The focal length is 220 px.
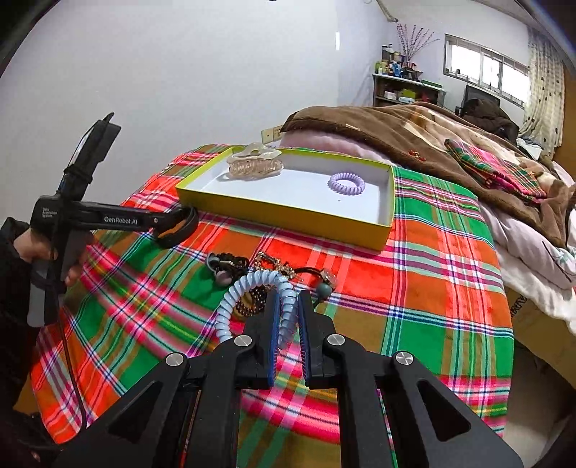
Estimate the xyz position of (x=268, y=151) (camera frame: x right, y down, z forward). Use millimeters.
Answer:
(-29, -145, 336)

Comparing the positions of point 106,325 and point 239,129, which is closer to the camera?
point 106,325

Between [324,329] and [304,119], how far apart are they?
0.598m

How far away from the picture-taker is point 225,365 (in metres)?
0.065

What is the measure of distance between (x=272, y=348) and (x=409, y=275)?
165 mm

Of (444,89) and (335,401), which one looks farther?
(444,89)

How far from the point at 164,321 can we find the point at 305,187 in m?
0.244

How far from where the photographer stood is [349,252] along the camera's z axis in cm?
21.8

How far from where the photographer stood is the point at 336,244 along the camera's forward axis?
0.746 feet

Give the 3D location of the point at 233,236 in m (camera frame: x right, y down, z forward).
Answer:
(-0.059, -0.006, 0.246)

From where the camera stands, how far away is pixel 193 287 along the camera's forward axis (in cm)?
19.8

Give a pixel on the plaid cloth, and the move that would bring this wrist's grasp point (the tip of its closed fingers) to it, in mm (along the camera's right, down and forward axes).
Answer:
(432, 288), offset (136, 7, 44)

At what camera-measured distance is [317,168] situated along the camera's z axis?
0.337 meters

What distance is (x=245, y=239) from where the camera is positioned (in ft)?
0.788

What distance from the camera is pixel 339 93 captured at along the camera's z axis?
4.881 ft

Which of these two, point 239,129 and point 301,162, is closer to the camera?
point 301,162

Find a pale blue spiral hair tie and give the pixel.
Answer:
(250,284)

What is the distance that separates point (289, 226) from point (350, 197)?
101 millimetres

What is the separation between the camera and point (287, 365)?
0.143 m
